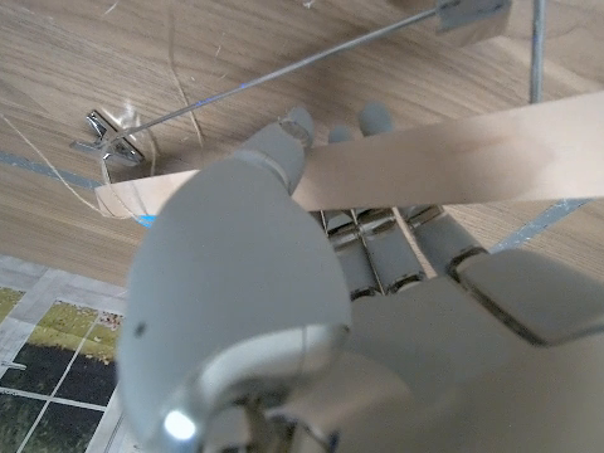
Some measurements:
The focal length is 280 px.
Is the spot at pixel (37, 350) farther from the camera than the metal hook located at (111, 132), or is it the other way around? the spot at pixel (37, 350)
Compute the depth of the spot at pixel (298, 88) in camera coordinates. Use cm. approximately 20.2 cm
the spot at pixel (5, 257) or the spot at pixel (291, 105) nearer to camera the spot at pixel (291, 105)
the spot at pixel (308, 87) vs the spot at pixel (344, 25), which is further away the spot at pixel (308, 87)
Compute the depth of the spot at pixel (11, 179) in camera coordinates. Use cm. approximately 33.2 cm
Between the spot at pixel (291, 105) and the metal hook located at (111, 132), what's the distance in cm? approximately 16.9 cm
